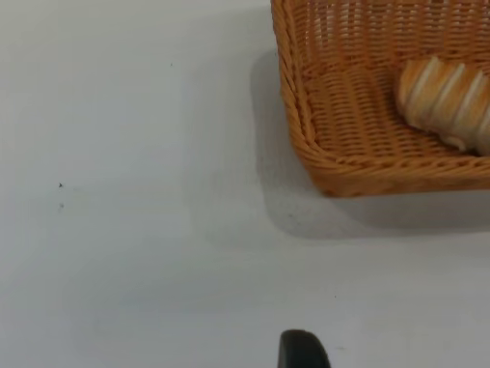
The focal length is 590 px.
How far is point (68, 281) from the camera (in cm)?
47.4
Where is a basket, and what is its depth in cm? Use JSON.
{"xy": [354, 164], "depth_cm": 40.4}
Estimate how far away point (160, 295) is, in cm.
46.7
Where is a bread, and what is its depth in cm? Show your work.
Pixel: (447, 98)
Opposite edges: (439, 137), (455, 62)
Size in pixels = √((455 - 439)² + (137 - 62)²) = 77 px
Physical size ≈ 6.0 cm
Distance from the camera = focal length × physical size / size in pixels = 590 × 6.0 / 77 = 46.0 cm
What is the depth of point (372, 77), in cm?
54.0
